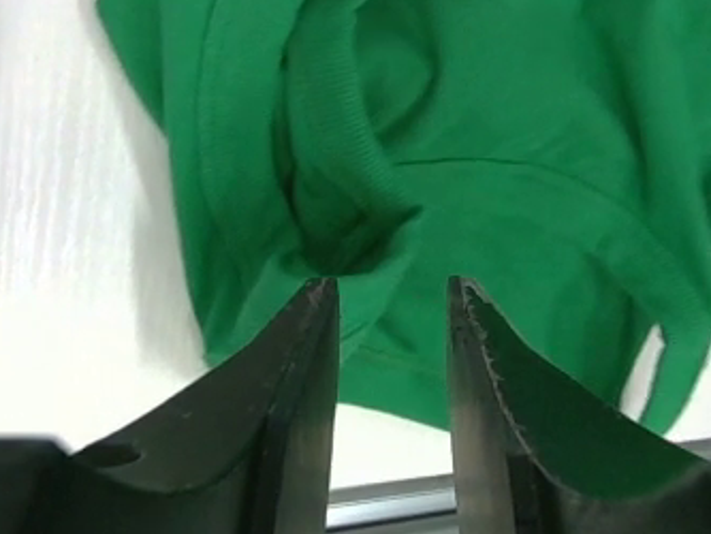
hey which is further back, point (628, 63) or point (528, 468) Point (628, 63).
hey which is further back, point (639, 195) or point (109, 203) Point (639, 195).
hey which is further back, point (682, 50) or point (203, 95) Point (682, 50).
Where along the depth axis is point (317, 355), counting from the camera? Approximately 0.114 meters.
